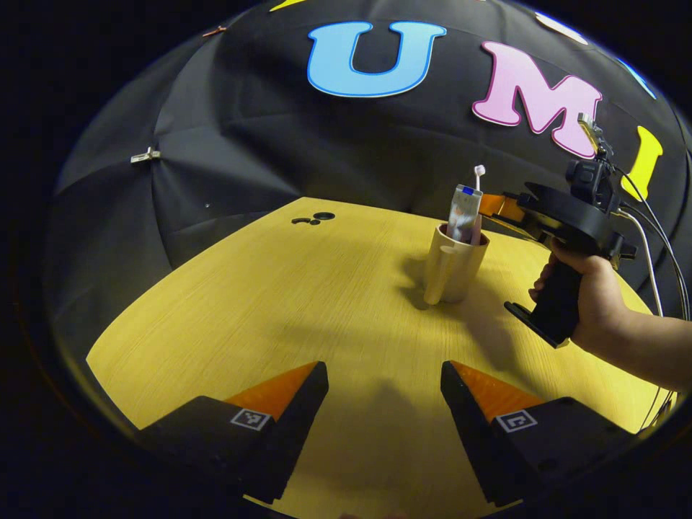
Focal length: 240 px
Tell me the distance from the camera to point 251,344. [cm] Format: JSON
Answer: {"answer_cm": 22.0}
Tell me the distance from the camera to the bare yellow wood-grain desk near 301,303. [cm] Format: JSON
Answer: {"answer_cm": 28.1}
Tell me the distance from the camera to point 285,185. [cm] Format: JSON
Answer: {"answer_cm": 61.6}
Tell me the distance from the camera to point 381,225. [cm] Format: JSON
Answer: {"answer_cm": 49.9}
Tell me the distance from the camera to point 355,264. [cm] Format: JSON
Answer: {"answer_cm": 36.1}
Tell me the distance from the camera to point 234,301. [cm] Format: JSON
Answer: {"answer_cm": 27.4}
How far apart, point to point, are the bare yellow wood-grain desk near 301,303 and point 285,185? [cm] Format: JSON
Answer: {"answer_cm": 46.5}
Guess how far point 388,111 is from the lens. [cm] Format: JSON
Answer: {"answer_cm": 40.8}
